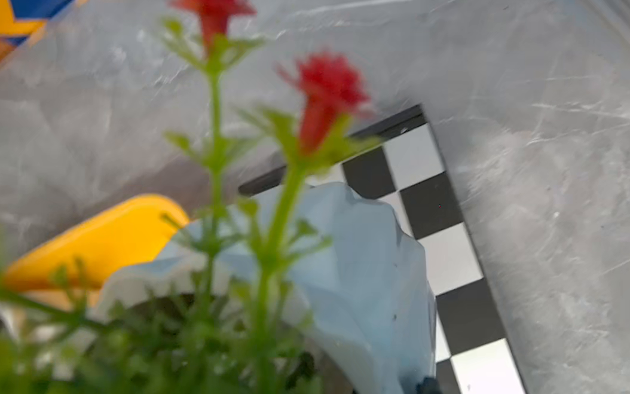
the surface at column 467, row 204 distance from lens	29.2 centimeters
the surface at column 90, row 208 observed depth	46.9 centimeters
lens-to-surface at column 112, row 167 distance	46.7 centimeters
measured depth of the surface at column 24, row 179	52.0 centimeters
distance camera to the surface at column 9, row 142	54.5 centimeters
